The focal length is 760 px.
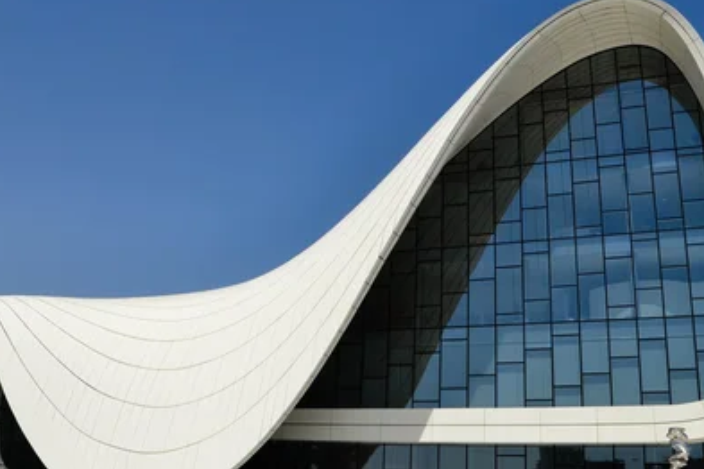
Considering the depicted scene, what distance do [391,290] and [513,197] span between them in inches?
278

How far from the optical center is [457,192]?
3565 cm

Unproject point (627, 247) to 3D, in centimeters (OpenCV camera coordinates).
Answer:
(1180, 58, 3213)

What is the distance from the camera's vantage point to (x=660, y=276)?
31.3m

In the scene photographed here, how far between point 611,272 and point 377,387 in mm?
11332

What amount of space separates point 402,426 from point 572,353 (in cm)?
785

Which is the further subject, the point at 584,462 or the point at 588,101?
the point at 588,101

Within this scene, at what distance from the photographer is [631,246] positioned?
32.1 meters

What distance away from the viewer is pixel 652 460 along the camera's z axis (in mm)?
28999

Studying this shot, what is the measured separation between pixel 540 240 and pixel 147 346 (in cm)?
1901

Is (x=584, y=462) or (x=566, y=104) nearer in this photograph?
(x=584, y=462)

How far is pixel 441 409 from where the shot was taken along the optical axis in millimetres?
31997

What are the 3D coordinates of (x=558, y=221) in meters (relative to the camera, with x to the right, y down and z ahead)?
(9.17, -0.59, 33.54)

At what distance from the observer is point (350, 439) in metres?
32.8

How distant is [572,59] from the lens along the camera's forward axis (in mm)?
36373

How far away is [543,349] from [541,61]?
13.3 m

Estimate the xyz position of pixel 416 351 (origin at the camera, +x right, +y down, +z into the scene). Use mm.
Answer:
(2884, 5241, 33488)

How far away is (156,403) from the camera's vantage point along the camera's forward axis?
1308 inches

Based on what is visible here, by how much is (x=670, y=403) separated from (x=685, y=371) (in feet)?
4.74

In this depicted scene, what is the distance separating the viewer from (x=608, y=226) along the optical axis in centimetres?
3273
